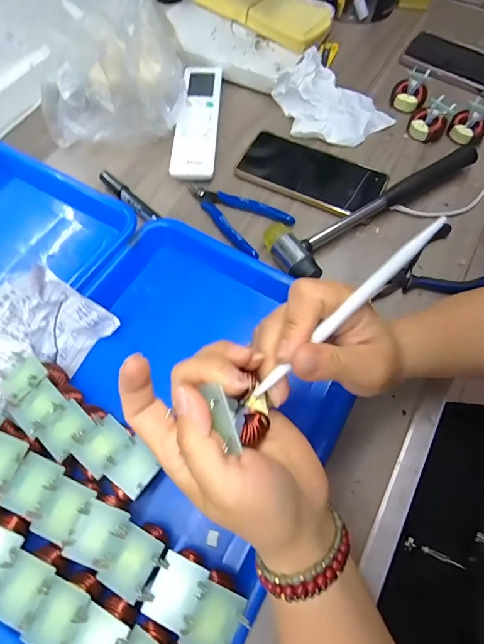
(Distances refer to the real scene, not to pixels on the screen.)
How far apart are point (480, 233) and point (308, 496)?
36.3 centimetres

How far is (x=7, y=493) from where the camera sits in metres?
0.254

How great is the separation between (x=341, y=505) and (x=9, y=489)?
24.1cm

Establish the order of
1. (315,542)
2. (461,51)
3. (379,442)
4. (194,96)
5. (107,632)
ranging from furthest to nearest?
(461,51)
(194,96)
(379,442)
(107,632)
(315,542)

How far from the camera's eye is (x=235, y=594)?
0.233 m

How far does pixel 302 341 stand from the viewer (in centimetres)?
19.0

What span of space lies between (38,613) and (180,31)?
639mm

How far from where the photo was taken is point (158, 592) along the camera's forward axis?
0.756 feet

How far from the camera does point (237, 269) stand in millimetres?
362

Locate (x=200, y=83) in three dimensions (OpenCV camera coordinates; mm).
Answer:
(-53, -310, 486)

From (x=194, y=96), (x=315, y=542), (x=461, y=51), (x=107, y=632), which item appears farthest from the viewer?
(x=461, y=51)

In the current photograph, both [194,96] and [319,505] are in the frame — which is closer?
[319,505]

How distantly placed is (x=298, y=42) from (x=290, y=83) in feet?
0.229

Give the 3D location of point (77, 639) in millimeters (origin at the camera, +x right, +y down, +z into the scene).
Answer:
(-97, 188, 222)

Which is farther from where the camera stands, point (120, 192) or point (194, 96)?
point (194, 96)

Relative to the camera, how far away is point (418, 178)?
0.406m

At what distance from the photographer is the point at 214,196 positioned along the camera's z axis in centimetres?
41.6

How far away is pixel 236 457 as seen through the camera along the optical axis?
0.173 m

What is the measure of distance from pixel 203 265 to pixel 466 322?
0.233 metres

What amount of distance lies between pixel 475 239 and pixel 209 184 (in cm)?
29.5

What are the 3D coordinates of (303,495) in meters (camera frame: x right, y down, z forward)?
(0.031, 0.087, 0.188)

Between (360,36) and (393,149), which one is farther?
(360,36)

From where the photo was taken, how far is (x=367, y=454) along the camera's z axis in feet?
1.026
